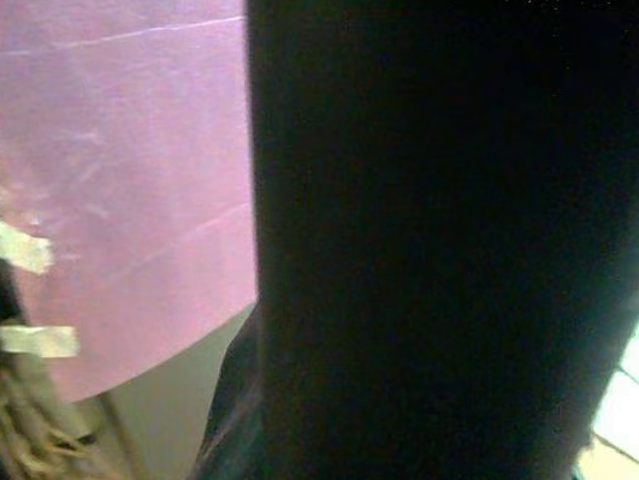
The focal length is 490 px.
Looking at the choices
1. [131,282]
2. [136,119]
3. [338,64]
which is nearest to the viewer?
[338,64]

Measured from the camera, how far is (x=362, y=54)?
6.0 cm

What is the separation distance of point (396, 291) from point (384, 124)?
0.022 metres

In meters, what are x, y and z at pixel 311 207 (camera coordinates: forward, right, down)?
(0.066, -0.001, -0.004)

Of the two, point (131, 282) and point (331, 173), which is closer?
point (331, 173)

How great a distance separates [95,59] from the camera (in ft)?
0.910

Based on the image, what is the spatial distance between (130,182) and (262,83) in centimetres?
29.3

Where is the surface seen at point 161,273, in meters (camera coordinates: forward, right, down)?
(0.388, -0.126, 0.027)

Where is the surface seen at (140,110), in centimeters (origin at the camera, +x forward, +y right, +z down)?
(31.1, -11.7, -8.4)

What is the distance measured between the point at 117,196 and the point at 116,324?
0.358 feet

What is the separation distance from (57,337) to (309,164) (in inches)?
13.89

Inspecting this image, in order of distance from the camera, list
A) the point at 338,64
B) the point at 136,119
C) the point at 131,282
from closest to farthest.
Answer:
the point at 338,64, the point at 136,119, the point at 131,282

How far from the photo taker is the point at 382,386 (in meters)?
0.072

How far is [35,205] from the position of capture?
0.295 meters

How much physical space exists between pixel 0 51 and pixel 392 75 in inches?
10.41

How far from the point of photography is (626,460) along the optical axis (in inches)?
34.40

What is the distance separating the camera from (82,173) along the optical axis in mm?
304

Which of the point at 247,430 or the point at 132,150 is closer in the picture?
the point at 247,430

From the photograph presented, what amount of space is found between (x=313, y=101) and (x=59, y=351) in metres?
0.366

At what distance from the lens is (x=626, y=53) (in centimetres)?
5.6

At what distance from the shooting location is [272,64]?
6.3 cm

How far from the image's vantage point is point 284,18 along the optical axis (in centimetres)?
6.1

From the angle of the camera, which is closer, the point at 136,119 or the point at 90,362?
the point at 136,119
